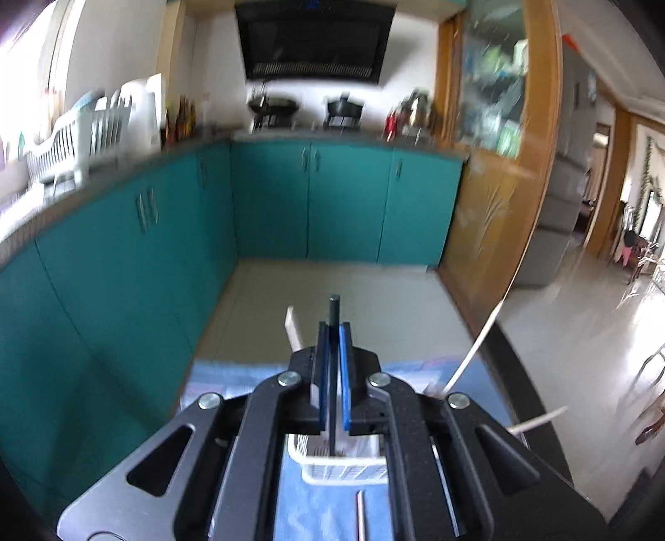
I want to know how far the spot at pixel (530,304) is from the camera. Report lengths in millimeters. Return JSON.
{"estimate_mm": 1362}

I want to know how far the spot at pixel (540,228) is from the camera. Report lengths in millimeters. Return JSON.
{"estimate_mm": 1232}

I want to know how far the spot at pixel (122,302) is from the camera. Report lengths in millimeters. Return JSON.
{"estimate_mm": 479}

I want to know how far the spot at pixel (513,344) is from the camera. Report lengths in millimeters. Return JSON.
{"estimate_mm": 1071}

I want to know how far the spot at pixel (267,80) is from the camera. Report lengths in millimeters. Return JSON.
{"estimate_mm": 1336}

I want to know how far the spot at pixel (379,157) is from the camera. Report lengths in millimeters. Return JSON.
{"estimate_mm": 1215}

